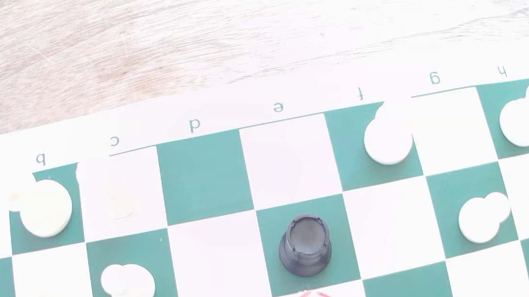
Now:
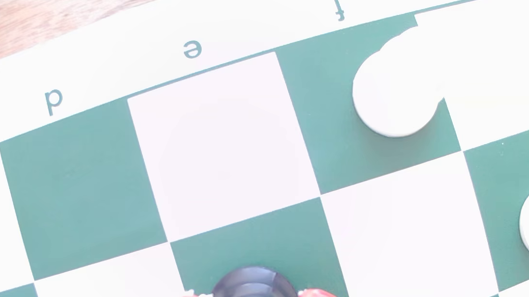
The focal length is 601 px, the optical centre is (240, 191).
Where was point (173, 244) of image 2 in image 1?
[257, 211]
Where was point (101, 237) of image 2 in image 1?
[214, 204]
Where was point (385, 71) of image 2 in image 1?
[383, 127]
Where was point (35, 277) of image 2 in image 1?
[169, 224]
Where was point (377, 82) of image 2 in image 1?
[378, 133]
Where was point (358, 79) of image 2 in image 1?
[367, 131]
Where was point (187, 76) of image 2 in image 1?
[274, 121]
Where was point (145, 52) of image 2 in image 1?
[251, 106]
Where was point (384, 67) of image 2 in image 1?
[382, 125]
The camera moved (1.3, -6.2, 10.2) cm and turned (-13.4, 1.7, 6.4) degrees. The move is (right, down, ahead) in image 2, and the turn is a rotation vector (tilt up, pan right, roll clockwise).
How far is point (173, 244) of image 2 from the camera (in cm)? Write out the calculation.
Match in image 1: (257, 211)
Lens distortion: small
Corrected for the turn = (257, 211) rotated by (13.4, -1.7, -6.4) degrees = (233, 68)
Shift in y = 68 - 244 = -176 px
Pixels from centre = 68 - 191 = -123 px
Depth = (focal length × move down - pixels from centre × move ahead) / shift = (601 × (-6.2) - (-123) × 10.2) / (-176) = (-3726.2 - (-1254.6)) / (-176) = -2471.6 / (-176) = 14.0 cm
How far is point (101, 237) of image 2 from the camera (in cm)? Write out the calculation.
Match in image 1: (214, 204)
Lens distortion: small
Corrected for the turn = (214, 204) rotated by (13.4, -1.7, -6.4) degrees = (189, 66)
Shift in y = 66 - 237 = -171 px
Pixels from centre = 66 - 191 = -125 px
Depth = (focal length × move down - pixels from centre × move ahead) / shift = (601 × (-6.2) - (-125) × 10.2) / (-171) = (-3726.2 - (-1275)) / (-171) = -2451.2 / (-171) = 14.3 cm
